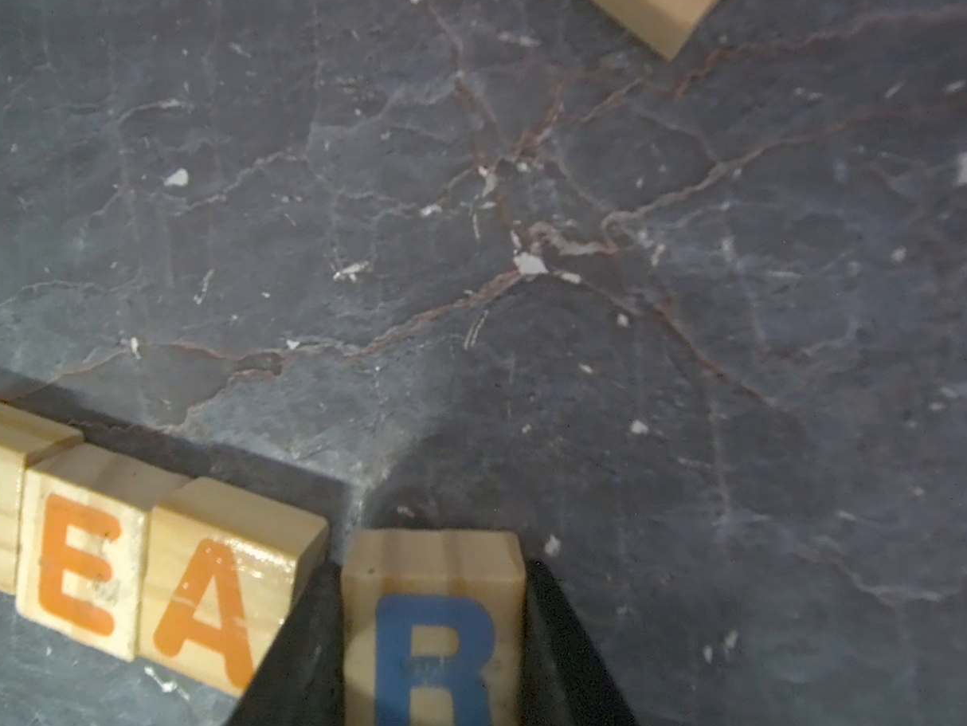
Input: In this wrist-cam shot, is the block at 215,599 on the left or the right side of the fingers? Answer in a sentence.
Output: With respect to the fingers, the block at 215,599 is located on the left.
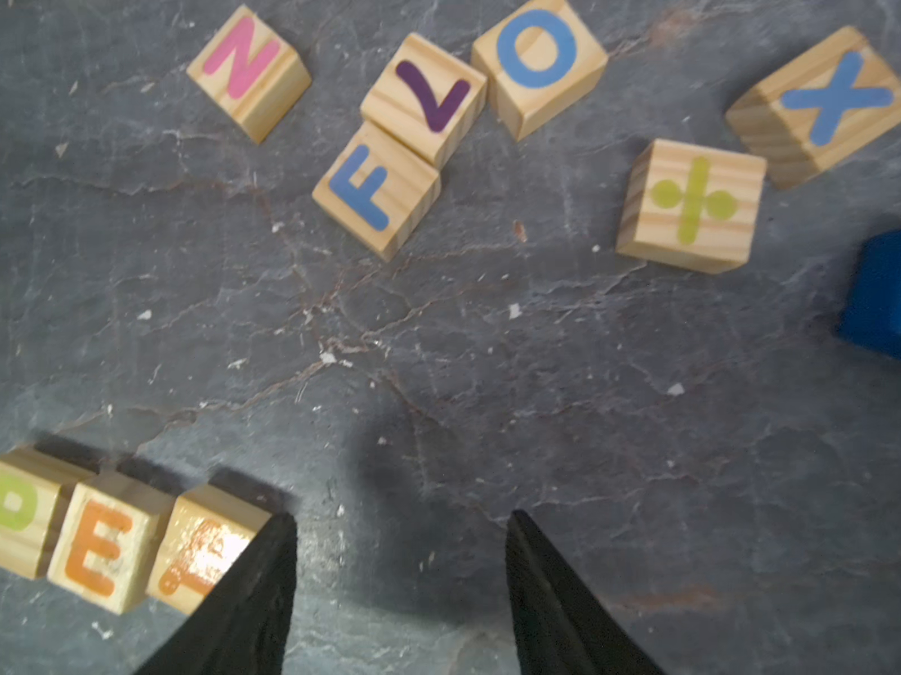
Input: In this wrist-cam shot, is the block at 204,549 on the left or the right side of the fingers? Answer in a sentence.
Output: With respect to the fingers, the block at 204,549 is located on the left.
